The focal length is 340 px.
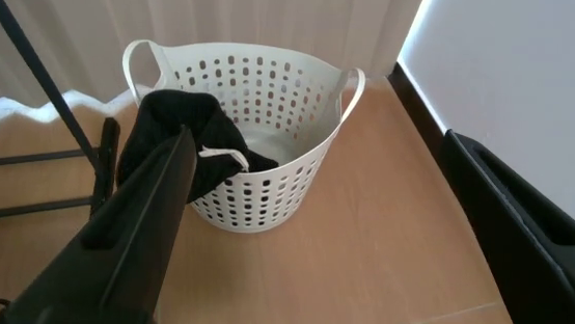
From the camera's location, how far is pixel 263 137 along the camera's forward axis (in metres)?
1.00

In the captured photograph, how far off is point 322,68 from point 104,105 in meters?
0.73

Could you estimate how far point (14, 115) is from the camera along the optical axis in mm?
1030

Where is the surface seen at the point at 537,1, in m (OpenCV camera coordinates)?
(0.525, -0.337, 0.681)

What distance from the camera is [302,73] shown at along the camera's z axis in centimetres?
81.0

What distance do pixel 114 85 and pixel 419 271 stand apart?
102.6 centimetres

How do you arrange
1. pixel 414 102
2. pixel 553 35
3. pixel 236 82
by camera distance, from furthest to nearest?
pixel 414 102
pixel 236 82
pixel 553 35

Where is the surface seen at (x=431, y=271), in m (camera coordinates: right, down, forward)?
(0.355, 0.269, 0.817)

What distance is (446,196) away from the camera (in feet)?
3.13

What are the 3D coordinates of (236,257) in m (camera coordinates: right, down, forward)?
(-0.121, 0.226, 0.805)

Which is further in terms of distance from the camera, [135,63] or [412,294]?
[135,63]

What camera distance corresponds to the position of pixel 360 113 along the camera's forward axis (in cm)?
115.3

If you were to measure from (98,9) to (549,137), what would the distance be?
1114 mm

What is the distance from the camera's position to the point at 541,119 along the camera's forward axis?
2.290ft

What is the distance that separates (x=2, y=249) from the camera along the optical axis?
0.78 meters

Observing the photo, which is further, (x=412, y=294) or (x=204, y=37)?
(x=204, y=37)

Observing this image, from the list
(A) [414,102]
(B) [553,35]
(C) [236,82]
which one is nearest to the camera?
(B) [553,35]

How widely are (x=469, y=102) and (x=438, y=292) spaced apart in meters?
0.51

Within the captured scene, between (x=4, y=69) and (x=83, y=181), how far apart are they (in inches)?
14.48

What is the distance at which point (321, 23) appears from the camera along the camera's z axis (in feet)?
3.38

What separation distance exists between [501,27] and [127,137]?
103.7cm

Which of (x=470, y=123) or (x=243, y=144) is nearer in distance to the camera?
(x=243, y=144)

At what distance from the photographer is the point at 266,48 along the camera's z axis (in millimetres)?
797
